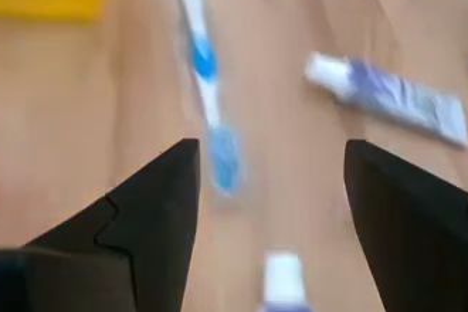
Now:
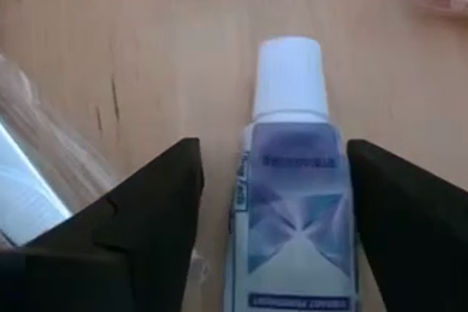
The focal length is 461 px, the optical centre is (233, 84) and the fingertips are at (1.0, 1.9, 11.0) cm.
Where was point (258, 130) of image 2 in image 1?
[268, 311]
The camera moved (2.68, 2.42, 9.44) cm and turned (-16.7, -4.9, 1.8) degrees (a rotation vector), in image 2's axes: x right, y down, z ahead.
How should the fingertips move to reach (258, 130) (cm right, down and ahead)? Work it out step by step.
Same point in image 1: (268, 311)
Lens distortion: small
With the camera's turn undone = (268, 311) rotated by (16.7, 4.9, -1.8) degrees = (308, 161)
Disparity in x = 308 - 258 = 50 px
Pixels from centre = 308 - 233 = 75 px
Depth = (focal length × move right - pixels from centre × move ahead) / disparity = (461 × 2.68 - 75 × 9.44) / 50 = (1235.48 - 708) / 50 = 527.48 / 50 = 10.5 cm
Right of the camera = (x - centre x) × depth / focal length = (258 - 233) × 10.5 / 461 = 0.6 cm
Down from the camera = (y - centre y) × depth / focal length = (130 - 84) × 10.5 / 461 = 1.0 cm
Offset = (right, down, depth) - fingertips = (0.6, 1.0, 10.5) - (1.0, 1.9, 11.0) = (-0.4, -0.9, -0.5) cm
If I closed now, would that point be between the fingertips? yes
